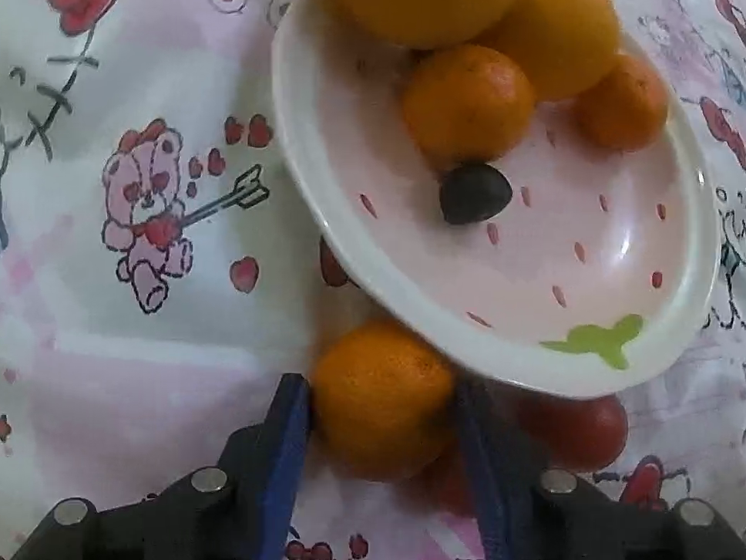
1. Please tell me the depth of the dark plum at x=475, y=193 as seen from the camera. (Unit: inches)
5.8 in
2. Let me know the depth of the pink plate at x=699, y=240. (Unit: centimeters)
17.7 cm
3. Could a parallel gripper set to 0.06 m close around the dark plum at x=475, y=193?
yes
